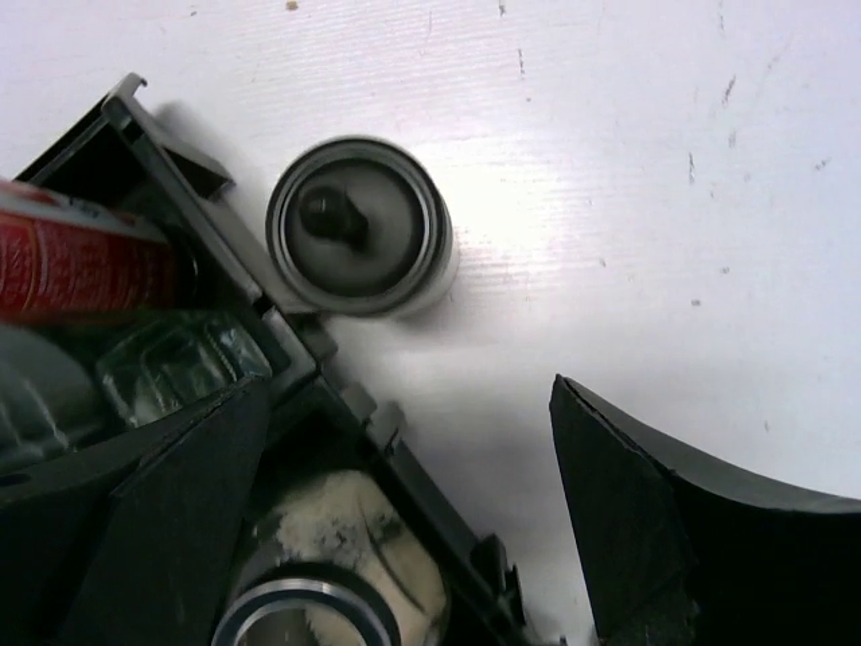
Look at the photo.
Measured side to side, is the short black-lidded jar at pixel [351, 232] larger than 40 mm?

Yes

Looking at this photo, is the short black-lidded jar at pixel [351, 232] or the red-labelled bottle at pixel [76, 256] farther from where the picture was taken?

The red-labelled bottle

